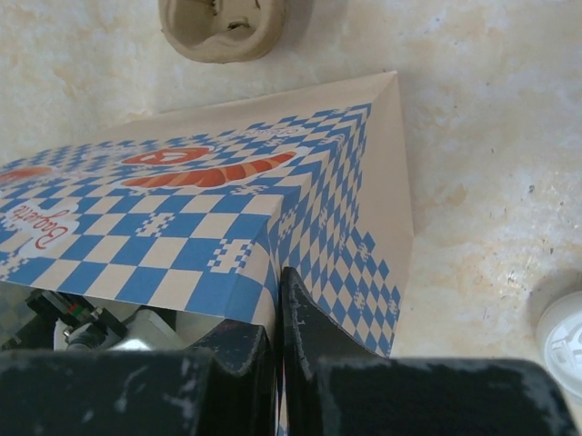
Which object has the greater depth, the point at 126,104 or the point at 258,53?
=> point at 126,104
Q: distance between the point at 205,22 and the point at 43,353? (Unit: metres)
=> 0.374
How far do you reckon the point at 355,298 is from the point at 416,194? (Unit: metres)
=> 0.187
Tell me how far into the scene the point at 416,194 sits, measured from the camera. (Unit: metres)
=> 0.360
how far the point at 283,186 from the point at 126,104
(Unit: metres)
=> 0.374
